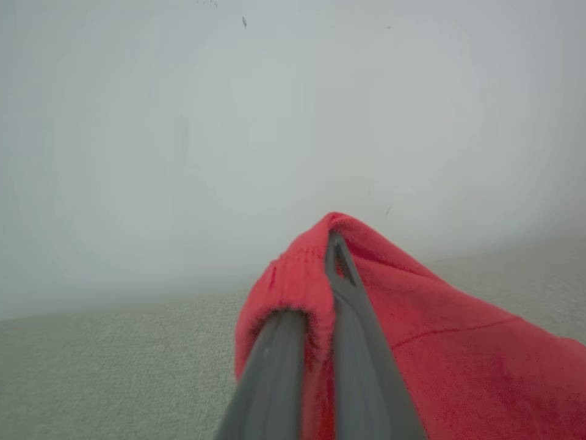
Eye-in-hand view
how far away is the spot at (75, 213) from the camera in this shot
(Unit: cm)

41.7

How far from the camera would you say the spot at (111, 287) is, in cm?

46.8

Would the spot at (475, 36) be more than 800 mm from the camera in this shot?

No

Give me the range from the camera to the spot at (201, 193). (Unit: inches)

16.8

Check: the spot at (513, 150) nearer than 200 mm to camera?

No

